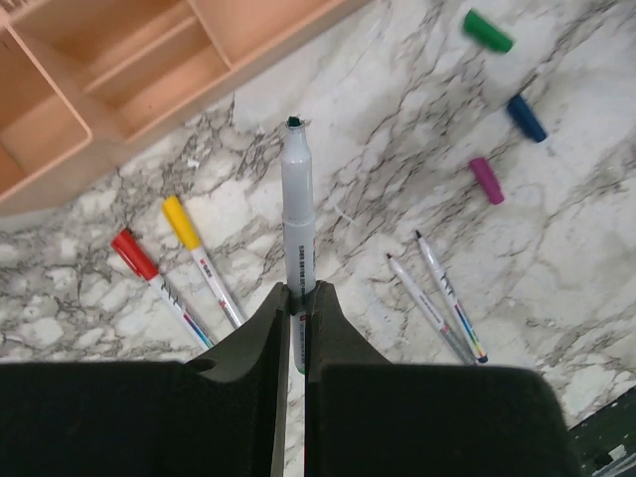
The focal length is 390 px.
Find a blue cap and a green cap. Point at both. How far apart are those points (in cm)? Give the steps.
Blue cap: at (518, 108), depth ≈ 29.9 cm
Green cap: at (484, 32), depth ≈ 28.5 cm
Gap across the image ≈ 6.1 cm
Depth gap = 29.9 - 28.5 = 1.4 cm
Distance = √(gap across the image² + depth gap²) = √(6.1² + 1.4²) = 6.3 cm
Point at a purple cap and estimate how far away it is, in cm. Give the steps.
Location: (480, 166)
Opposite edges: (475, 158), (501, 202)
Span in pixels = √((501 - 475)² + (202 - 158)²) = 51 px
Physical span ≈ 4.2 cm
Distance = focal length × physical span / span in pixels = 390 × 4.2 / 51 = 32.1 cm
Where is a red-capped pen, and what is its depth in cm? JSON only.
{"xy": [124, 243], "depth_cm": 28.1}
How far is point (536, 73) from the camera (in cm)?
30.5
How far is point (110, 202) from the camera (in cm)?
28.5
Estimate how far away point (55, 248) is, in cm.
28.6
